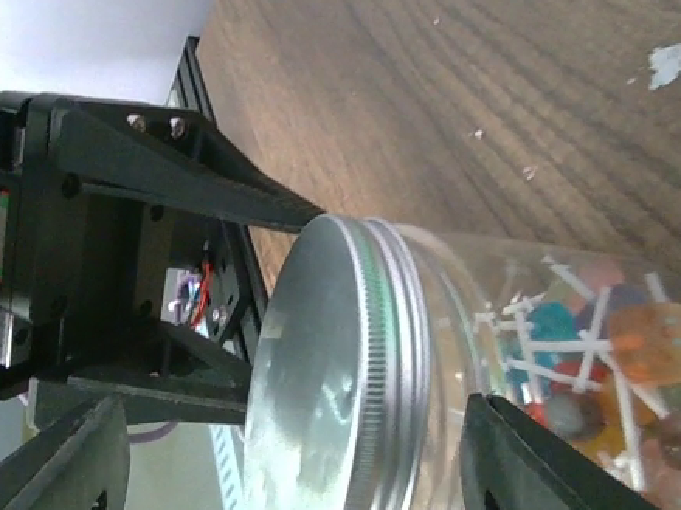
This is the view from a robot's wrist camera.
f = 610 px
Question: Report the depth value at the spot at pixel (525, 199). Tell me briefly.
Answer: Approximately 9.1 in.

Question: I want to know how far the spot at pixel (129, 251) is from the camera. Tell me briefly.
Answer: About 8.5 in.

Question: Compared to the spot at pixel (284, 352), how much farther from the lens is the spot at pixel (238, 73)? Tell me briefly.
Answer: Roughly 15.0 in.

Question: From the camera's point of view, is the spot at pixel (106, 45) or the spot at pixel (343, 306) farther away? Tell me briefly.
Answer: The farther one is the spot at pixel (106, 45).

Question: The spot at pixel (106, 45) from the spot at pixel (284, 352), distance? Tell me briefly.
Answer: Straight line: 25.8 in.

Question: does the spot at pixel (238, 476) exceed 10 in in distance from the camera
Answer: Yep

